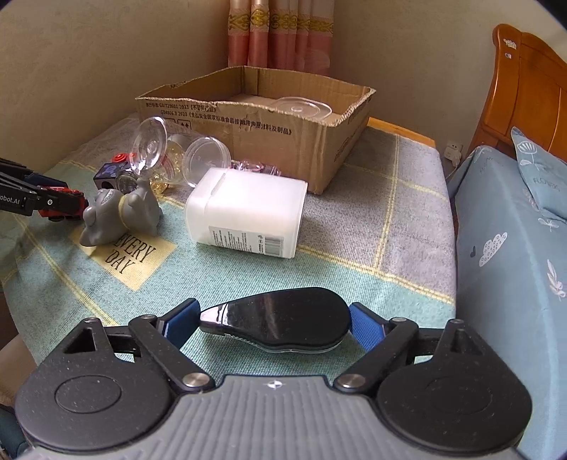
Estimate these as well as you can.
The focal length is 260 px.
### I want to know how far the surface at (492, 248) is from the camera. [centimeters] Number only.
54.4

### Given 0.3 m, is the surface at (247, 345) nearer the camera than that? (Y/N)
Y

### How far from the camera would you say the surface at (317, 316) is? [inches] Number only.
5.0

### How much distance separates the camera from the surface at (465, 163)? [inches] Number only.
34.3

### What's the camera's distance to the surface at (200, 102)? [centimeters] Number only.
23.2

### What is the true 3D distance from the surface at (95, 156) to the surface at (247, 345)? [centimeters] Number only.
35.1

